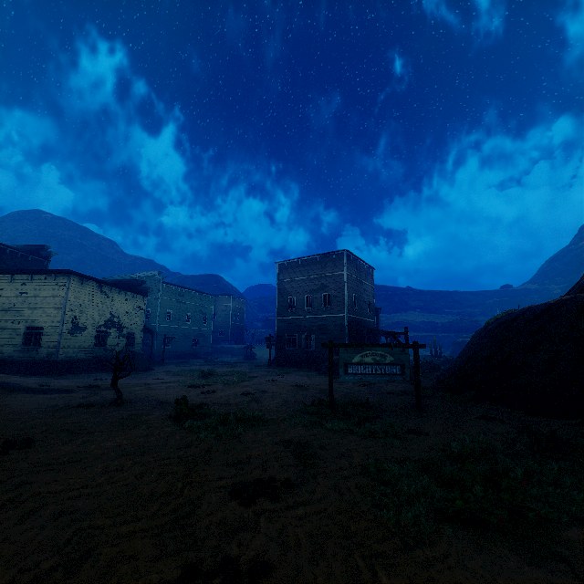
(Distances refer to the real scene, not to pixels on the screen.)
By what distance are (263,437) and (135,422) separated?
380cm

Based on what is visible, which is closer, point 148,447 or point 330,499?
point 330,499

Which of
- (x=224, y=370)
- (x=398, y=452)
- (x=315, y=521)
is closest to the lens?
(x=315, y=521)

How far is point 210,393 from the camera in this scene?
41.3 feet

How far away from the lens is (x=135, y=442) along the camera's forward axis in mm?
6273

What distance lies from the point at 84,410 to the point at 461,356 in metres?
15.9

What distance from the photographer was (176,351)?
44625 mm

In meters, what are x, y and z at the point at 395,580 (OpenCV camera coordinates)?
(0.92, 2.56, 2.59)

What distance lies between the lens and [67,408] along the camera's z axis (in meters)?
9.44

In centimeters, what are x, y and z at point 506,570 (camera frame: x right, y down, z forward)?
(201, 260, 273)

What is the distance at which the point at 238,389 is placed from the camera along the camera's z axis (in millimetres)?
14195

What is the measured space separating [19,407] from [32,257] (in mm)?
28938

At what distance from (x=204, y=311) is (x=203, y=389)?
1523 inches

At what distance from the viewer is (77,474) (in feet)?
15.2

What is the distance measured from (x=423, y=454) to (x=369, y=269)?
2848 cm

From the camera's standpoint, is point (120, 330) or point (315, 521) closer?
point (315, 521)

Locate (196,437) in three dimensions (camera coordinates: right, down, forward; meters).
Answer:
(-2.17, 3.31, 6.64)

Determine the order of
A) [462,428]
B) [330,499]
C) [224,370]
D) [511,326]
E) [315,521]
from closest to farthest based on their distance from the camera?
1. [315,521]
2. [330,499]
3. [462,428]
4. [511,326]
5. [224,370]

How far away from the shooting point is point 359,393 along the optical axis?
13055 millimetres

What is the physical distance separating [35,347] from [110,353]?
5.82 m

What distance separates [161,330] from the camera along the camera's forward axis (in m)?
42.4

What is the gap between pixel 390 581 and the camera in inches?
102

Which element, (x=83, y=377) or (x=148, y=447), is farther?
(x=83, y=377)
